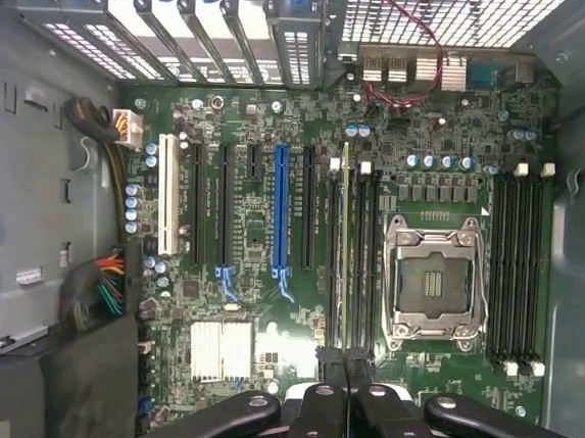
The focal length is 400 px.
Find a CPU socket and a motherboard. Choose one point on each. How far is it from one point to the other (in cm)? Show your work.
CPU socket: at (434, 296), depth ≈ 30.6 cm
Motherboard: at (302, 222), depth ≈ 30.3 cm
Gap across the image ≈ 11.5 cm
Depth gap = 30.6 − 30.3 = 0.3 cm
Total distance = √(gap across the image² + depth gap²) = √(11.5² + 0.3²) = 11.5 cm
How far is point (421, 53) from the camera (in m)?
0.272
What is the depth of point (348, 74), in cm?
29.6
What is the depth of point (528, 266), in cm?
30.9
